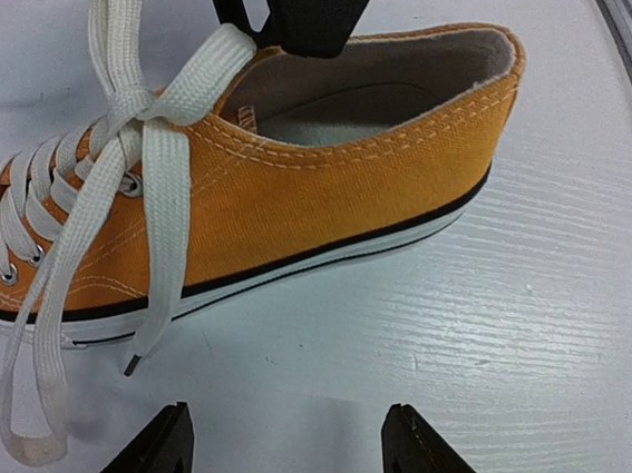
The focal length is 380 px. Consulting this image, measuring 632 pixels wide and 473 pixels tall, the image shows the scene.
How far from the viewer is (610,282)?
0.136 m

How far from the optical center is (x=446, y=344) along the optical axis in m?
0.134

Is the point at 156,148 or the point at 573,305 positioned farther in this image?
the point at 573,305

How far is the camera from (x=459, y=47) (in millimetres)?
98

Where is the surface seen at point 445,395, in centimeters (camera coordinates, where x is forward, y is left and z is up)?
(12.8, -4.9, -5.9)

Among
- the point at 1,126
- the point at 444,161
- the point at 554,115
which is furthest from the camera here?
the point at 1,126

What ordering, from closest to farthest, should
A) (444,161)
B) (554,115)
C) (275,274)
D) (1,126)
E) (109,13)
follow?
(109,13), (444,161), (275,274), (554,115), (1,126)

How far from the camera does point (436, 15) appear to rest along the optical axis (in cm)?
18.8

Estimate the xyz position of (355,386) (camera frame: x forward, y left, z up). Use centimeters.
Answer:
(13.1, -1.5, -5.5)

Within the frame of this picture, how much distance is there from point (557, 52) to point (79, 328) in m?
0.281

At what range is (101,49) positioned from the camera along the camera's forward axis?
8.2cm

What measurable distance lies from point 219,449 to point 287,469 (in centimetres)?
2.7

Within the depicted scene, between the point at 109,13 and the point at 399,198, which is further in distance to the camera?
the point at 399,198

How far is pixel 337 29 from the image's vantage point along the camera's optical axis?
8.4cm

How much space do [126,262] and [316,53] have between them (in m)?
0.085

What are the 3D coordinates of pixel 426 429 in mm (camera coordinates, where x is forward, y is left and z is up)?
(78, -26, -45)

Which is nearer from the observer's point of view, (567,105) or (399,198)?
(399,198)

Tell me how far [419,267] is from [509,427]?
75mm

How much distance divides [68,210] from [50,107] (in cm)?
13.4

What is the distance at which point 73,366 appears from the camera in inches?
5.32

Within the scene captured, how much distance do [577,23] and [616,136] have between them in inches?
3.66

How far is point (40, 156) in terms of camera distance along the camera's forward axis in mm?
105

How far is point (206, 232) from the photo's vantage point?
0.349 feet
